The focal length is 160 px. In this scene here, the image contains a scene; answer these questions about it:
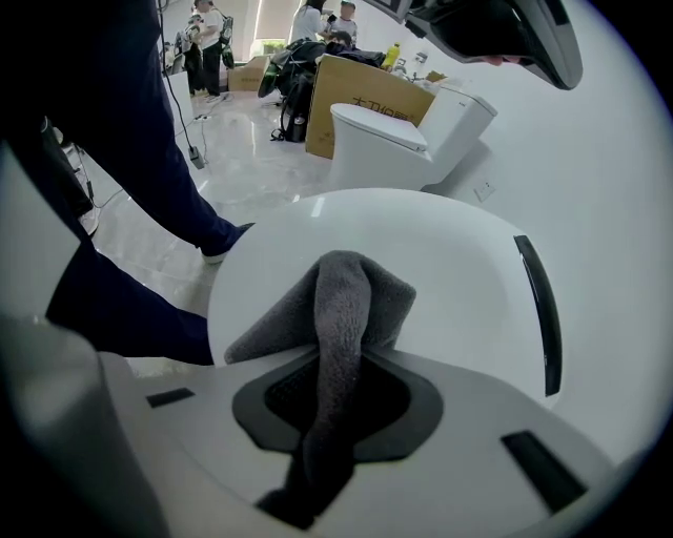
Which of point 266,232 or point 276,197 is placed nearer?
point 266,232

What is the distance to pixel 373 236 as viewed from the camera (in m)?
0.183

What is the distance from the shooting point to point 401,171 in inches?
24.35

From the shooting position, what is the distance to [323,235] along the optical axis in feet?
0.554

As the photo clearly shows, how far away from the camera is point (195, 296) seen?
18.67 inches

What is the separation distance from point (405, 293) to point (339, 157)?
2.495 ft

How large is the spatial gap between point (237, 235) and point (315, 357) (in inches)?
23.43

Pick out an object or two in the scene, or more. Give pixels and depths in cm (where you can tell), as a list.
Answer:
- white toilet lid (452,272)
- cloth (341,306): 9.7 cm

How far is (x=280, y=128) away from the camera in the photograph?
39.50 inches

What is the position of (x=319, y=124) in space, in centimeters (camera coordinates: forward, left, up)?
(78.0, 11.8, 88.2)

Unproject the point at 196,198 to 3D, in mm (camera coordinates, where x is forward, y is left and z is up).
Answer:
(326, 388, 189)

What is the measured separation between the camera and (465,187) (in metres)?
0.569

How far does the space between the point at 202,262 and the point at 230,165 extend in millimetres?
661

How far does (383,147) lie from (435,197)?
1.571ft

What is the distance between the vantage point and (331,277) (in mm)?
106

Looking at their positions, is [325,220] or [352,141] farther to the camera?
[352,141]

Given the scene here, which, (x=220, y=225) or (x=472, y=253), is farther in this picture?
(x=220, y=225)

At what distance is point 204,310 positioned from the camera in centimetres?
46.8
